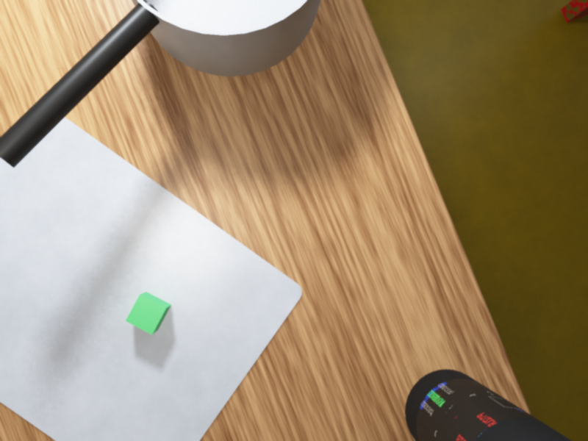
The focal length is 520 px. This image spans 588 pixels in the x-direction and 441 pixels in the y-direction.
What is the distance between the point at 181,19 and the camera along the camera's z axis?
0.54 meters

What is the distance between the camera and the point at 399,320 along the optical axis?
544mm

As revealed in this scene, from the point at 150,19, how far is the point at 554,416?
1.26 meters

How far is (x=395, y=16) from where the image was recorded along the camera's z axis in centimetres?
125.9

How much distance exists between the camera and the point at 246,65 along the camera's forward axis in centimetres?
51.6

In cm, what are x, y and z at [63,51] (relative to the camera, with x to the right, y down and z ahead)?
(-23.9, -17.5, 53.6)

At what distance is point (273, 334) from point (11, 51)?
39.8cm

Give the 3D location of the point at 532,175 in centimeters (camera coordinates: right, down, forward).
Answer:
(58.2, -11.0, 126.1)

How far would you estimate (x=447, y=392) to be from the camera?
18.80 inches

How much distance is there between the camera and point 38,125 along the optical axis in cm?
39.6

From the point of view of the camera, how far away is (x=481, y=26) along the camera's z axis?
127.2 cm

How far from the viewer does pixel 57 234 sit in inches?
20.66

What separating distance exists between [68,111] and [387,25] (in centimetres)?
101.6

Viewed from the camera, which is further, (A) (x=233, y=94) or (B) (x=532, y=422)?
(A) (x=233, y=94)

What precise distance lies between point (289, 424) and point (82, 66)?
1.277 feet

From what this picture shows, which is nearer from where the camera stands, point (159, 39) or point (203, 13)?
point (159, 39)

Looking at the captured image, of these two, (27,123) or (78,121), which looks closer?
(27,123)
